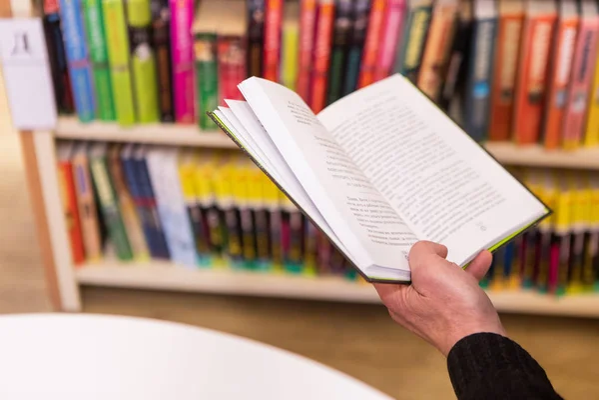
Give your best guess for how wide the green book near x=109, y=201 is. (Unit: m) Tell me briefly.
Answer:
roughly 0.03 meters
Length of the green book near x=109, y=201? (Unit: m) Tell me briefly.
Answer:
0.20 meters end to end.
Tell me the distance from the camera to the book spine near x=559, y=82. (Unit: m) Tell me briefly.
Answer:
Maybe 1.79 meters.
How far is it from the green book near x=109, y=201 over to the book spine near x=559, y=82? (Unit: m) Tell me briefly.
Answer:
Somewhere around 0.77 meters.
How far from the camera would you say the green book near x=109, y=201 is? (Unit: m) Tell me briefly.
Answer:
Roughly 1.99 meters.
